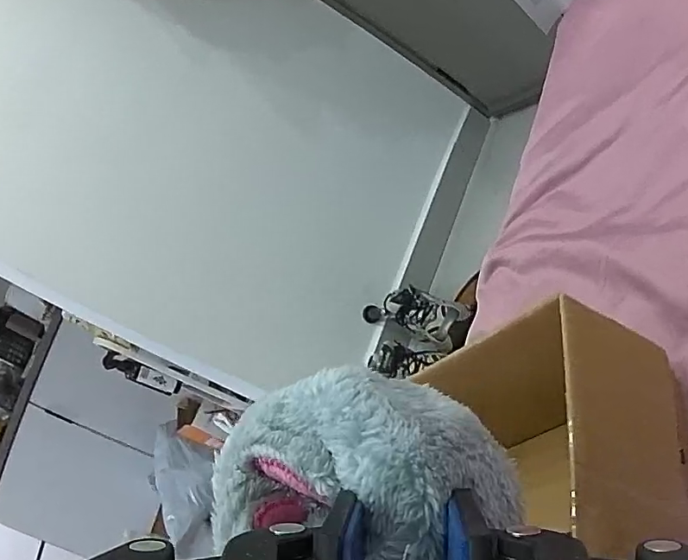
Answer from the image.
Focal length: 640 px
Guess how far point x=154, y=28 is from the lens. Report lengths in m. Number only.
1.34
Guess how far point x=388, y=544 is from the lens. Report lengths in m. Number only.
0.14
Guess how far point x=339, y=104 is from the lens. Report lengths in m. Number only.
1.52
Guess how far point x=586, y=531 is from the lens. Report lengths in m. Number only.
0.20
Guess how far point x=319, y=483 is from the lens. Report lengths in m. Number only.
0.14
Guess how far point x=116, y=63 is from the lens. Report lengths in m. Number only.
1.30
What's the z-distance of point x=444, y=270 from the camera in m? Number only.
1.53
